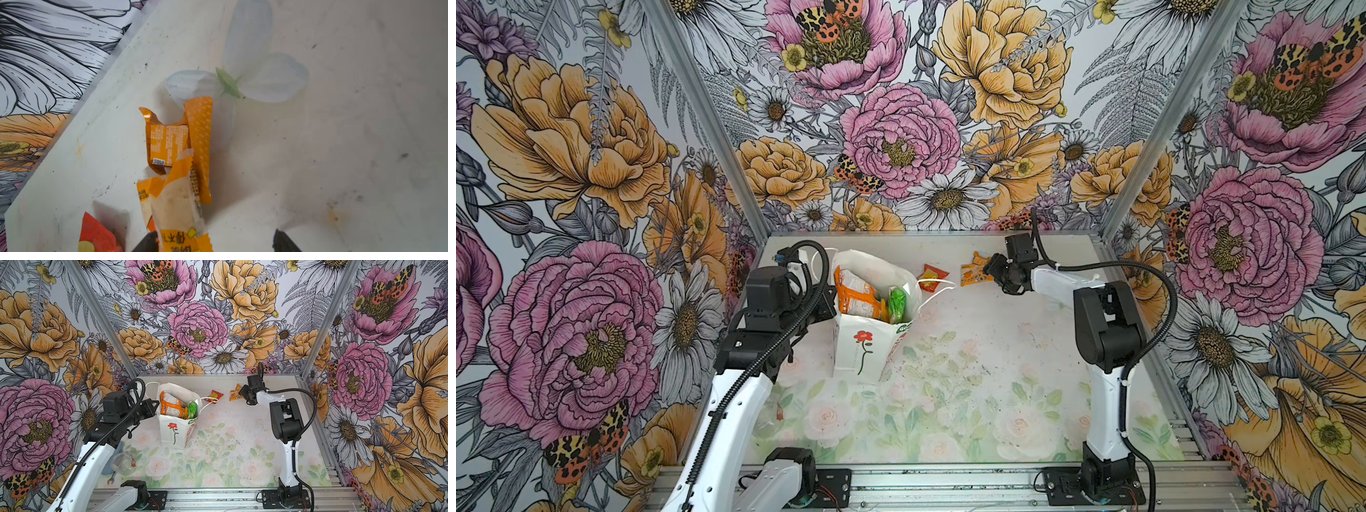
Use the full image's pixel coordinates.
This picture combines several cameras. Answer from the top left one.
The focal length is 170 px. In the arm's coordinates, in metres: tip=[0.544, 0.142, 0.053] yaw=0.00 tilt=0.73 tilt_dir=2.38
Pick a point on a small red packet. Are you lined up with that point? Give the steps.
Small red packet: at (95, 249)
Where the gripper would land if lowered straight down: (241, 217)
Error right in the image ≈ -0.159 m
Error up in the image ≈ -0.057 m
Image right, in the arm's axes = (cos(yaw), sin(yaw)) = (cos(0.00), sin(0.00)) = (1.000, 0.000)
Image up, in the arm's axes = (-sin(yaw), cos(yaw)) = (0.000, 1.000)
Move = error right × image right + error up × image up = -0.159 × (1.000, 0.000) + (-0.057) × (0.000, 1.000) = (-0.159, -0.057) m
New position = tip + move = (0.544, 0.142) + (-0.159, -0.057) = (0.385, 0.085) m
Distance to move = √((-0.159)² + (-0.057)²) = 0.169 m
Lined up (within 0.02 m)? 0.169 ≥ 0.02, so no
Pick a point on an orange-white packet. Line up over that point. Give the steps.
Orange-white packet: at (178, 221)
Where the gripper would land if lowered straight down: (241, 217)
Error right in the image ≈ -0.022 m
Error up in the image ≈ 0.007 m (measured parallel to the ground, though from here the point appears below the landing spot)
Image right, in the arm's axes = (cos(yaw), sin(yaw)) = (cos(0.00), sin(0.00)) = (1.000, 0.000)
Image up, in the arm's axes = (-sin(yaw), cos(yaw)) = (0.000, 1.000)
Move = error right × image right + error up × image up = -0.022 × (1.000, 0.000) + 0.007 × (0.000, 1.000) = (-0.022, 0.007) m
New position = tip + move = (0.544, 0.142) + (-0.022, 0.007) = (0.522, 0.149) m
Distance to move = √((-0.022)² + 0.007²) = 0.023 m
Lined up before moving (within 0.02 m)? 0.023 ≥ 0.02, so no
